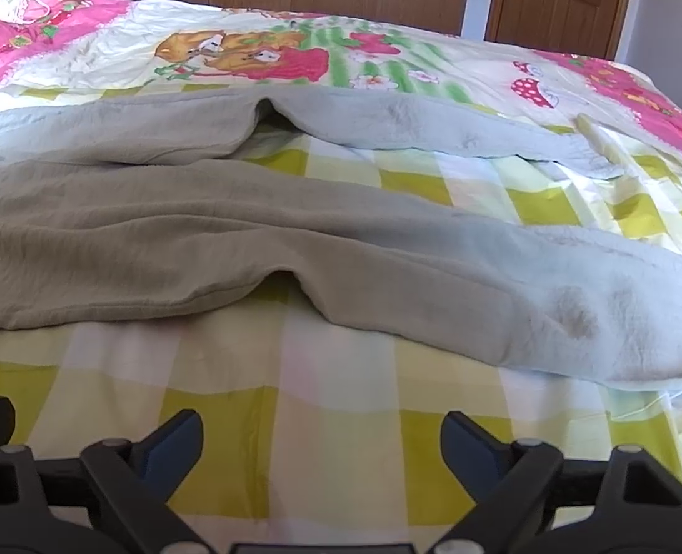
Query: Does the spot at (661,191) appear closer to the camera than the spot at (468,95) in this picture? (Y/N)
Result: Y
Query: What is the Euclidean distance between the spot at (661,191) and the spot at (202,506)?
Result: Around 49.1 cm
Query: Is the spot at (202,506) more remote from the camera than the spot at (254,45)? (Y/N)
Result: N
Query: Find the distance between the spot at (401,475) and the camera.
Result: Around 17.5 cm
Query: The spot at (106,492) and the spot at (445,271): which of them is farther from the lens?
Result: The spot at (445,271)
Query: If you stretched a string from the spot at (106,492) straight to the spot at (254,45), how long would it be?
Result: Around 79.3 cm
